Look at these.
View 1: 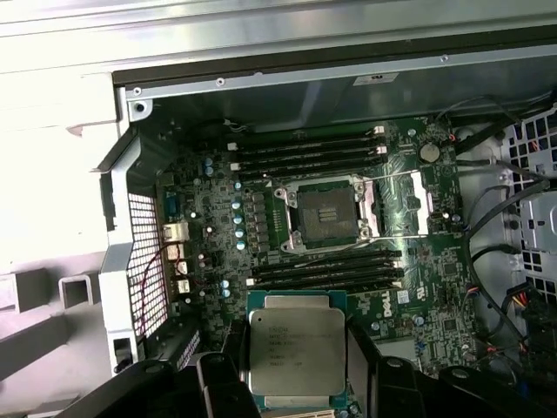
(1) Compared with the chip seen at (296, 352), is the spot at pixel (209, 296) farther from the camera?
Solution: yes
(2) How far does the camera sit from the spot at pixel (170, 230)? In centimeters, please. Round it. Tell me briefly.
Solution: 32 cm or so.
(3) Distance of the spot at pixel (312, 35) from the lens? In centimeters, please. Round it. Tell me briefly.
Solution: About 38 cm from the camera.
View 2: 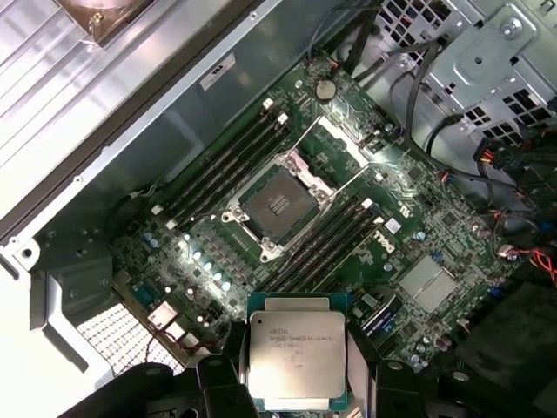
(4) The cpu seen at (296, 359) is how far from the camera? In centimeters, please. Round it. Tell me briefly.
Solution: 15 cm, roughly.
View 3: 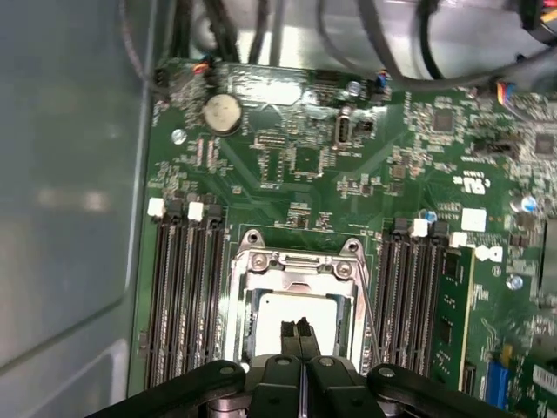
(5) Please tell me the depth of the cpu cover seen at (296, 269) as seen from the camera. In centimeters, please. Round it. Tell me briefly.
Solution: The depth is 19 cm.
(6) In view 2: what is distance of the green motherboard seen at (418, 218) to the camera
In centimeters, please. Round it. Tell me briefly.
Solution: Its depth is about 35 cm.
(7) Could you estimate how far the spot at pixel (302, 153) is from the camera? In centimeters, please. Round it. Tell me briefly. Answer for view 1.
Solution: Approximately 35 cm.
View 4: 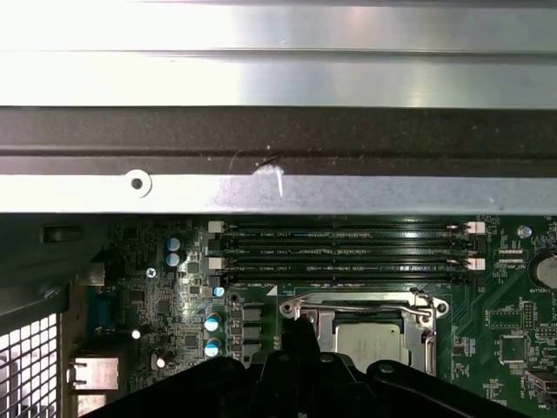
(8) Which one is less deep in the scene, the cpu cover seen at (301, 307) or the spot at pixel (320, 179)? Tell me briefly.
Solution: It looks like the spot at pixel (320, 179) is nearer.
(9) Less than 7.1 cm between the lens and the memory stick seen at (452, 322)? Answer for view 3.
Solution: no
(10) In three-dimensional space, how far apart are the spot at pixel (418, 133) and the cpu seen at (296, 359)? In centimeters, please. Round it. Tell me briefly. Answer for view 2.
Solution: Somewhere around 30 cm.
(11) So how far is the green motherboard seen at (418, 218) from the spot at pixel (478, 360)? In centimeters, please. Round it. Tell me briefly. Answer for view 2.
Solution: approx 14 cm
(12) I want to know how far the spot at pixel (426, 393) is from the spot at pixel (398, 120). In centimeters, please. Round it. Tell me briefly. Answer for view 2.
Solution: Roughly 31 cm in a straight line.
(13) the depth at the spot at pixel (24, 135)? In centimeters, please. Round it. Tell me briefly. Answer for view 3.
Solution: The depth is 10 cm.
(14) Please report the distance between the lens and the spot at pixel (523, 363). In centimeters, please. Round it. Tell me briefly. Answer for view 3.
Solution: Looks like 17 cm.
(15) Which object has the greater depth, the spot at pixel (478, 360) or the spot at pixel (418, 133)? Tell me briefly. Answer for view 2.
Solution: The spot at pixel (418, 133), it's more distant.
